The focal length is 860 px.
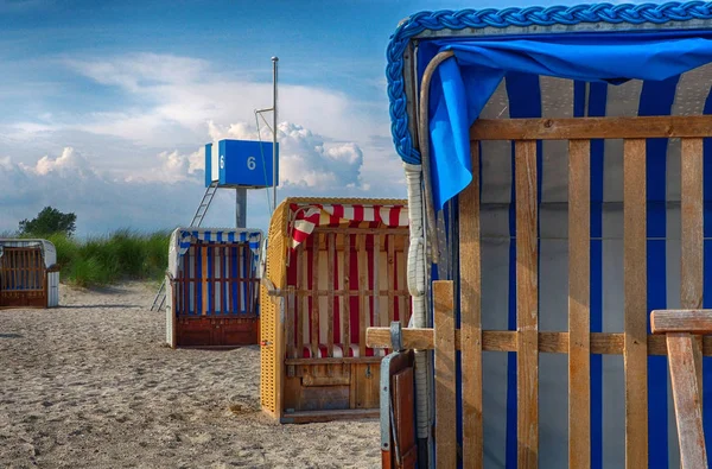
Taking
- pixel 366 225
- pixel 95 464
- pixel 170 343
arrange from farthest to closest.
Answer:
pixel 170 343, pixel 366 225, pixel 95 464

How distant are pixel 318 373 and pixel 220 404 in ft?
5.20

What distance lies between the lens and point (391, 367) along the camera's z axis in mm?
3387

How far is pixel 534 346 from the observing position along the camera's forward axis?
12.1 feet

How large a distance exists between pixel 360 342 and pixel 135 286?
2081 cm

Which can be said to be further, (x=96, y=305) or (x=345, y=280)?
(x=96, y=305)

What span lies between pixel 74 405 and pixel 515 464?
675cm

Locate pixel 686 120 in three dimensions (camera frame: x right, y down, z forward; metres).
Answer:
(1.38, -0.47, 3.57)

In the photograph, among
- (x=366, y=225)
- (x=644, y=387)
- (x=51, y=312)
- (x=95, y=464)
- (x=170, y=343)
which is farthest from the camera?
(x=51, y=312)

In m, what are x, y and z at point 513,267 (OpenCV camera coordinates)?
(0.77, 0.16, 4.17)

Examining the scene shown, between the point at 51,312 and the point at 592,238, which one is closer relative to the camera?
the point at 592,238

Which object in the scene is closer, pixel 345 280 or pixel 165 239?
pixel 345 280

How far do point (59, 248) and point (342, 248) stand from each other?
22572 mm

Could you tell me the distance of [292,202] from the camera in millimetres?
8070

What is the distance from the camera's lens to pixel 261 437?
7914 millimetres

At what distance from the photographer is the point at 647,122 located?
358 centimetres

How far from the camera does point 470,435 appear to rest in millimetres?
3719

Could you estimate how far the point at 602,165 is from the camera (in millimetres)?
4102

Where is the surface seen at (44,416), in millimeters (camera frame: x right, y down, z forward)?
(-3226, 1880, 8867)

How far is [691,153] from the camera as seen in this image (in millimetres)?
3590

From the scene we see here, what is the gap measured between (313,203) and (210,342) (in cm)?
712

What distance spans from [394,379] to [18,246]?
1989 cm

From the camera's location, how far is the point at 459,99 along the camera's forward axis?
3447mm
